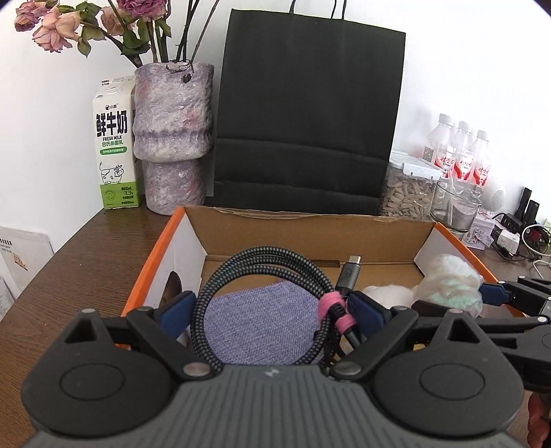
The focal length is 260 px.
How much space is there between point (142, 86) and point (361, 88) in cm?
31.4

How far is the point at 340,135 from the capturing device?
34.1 centimetres

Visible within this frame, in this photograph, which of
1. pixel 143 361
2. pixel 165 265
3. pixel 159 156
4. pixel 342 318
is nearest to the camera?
pixel 143 361

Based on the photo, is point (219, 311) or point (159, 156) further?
point (159, 156)

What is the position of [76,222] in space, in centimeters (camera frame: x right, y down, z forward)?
(-52.1, -2.2, 53.7)

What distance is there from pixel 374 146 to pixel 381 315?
30.7 cm

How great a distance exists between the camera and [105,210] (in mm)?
405

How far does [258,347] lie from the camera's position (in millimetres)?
184

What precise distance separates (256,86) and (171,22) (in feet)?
0.801

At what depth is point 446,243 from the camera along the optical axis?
0.911ft

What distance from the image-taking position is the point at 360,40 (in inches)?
10.69

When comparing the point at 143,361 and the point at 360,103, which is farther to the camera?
the point at 360,103

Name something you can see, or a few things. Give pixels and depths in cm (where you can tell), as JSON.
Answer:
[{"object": "purple cloth", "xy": [262, 327]}, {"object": "open cardboard box", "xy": [310, 227], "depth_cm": 29.6}, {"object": "coiled braided cable", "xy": [262, 255]}, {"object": "purple vase", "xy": [172, 138], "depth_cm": 33.3}, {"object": "black paper bag", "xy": [307, 113], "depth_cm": 33.1}, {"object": "milk carton", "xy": [115, 144], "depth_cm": 35.6}]

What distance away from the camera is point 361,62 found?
286 millimetres

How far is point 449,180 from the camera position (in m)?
0.364

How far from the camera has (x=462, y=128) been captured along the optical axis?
1.298 ft

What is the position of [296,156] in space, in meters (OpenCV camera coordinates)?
(0.034, -0.107, 0.360)

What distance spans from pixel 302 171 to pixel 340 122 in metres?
0.091
